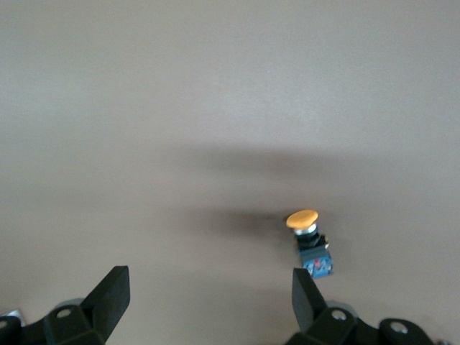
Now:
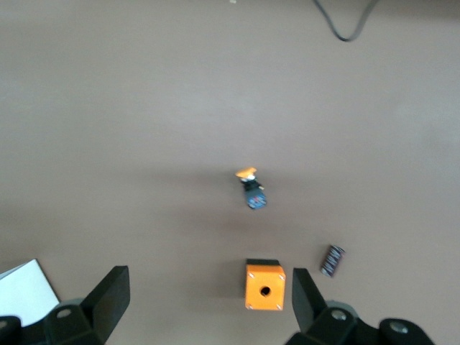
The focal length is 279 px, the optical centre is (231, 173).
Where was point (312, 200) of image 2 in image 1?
[410, 268]
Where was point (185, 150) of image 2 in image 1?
[210, 179]
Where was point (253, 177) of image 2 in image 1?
[313, 228]
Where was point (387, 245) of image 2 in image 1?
out of view
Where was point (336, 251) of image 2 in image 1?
out of view
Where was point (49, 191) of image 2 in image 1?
[31, 224]
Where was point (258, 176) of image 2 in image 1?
[320, 224]
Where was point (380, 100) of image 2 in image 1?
out of view
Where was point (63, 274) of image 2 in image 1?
hidden
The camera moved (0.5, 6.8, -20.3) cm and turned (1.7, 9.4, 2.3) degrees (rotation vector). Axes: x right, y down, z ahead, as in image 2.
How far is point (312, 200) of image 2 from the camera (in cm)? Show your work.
Same point in image 1: (410, 268)
Lens distortion: small
Without the rotation = (410, 268) rotated by (-1.7, -9.4, -2.3) degrees = (356, 263)
Disparity in y = 263 - 200 = 63 px
Pixels from centre = 263 - 173 = 90 px
Depth = (focal length * move down - pixels from centre * move ahead) / disparity = (279 * 6.8 - 90 * (-20.3)) / 63 = (1897.2 - (-1827)) / 63 = 3724.2 / 63 = 59.1 cm
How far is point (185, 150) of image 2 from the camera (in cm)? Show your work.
Same point in image 1: (210, 179)
Lens distortion: small
Without the rotation = (210, 179) rotated by (-1.7, -9.4, -2.3) degrees = (163, 189)
Disparity in y = 189 - 150 = 39 px
Pixels from centre = 189 - 173 = 16 px
Depth = (focal length * move down - pixels from centre * move ahead) / disparity = (279 * 6.8 - 16 * (-20.3)) / 39 = (1897.2 - (-324.8)) / 39 = 2222 / 39 = 57.0 cm
